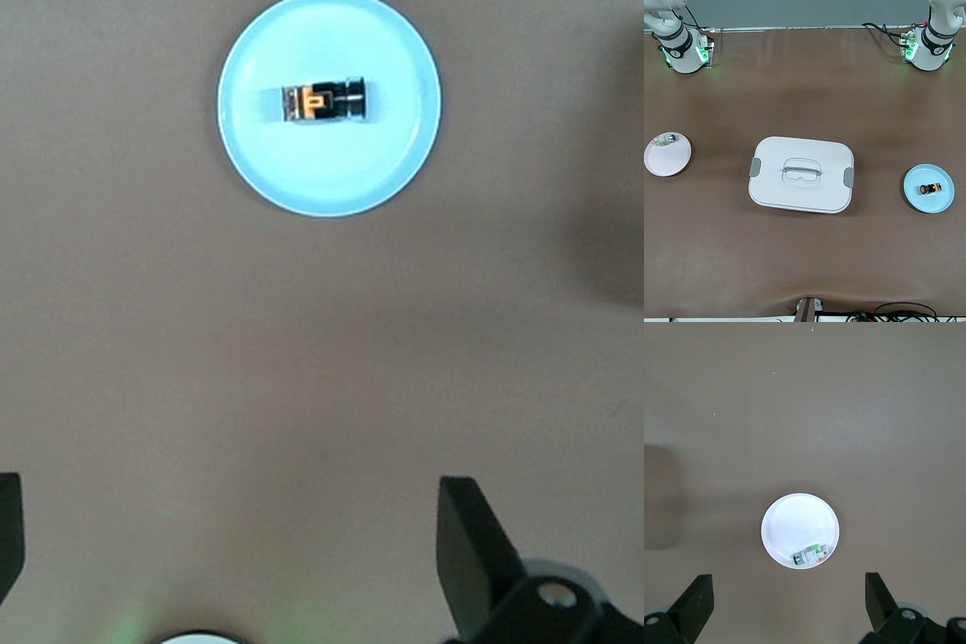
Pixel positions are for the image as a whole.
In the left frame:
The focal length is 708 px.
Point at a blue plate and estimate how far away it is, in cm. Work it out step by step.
Pixel: (324, 179)
Opposite edges: (217, 103), (440, 103)
Size in pixels = 440 - 217 = 223 px
Actual size ~ 18.7 cm
Distance = focal length * actual size / size in pixels = 708 * 18.7 / 223 = 59.4 cm
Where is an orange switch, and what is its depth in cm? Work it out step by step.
Pixel: (324, 99)
Opposite edges: (283, 106), (366, 97)
Size in pixels = sqrt((366 - 283)**2 + (106 - 97)**2) = 83 px
Actual size ~ 6.9 cm
Distance = focal length * actual size / size in pixels = 708 * 6.9 / 83 = 58.9 cm
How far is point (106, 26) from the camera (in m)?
0.592
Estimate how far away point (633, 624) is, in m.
0.107
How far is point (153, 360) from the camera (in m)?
0.652
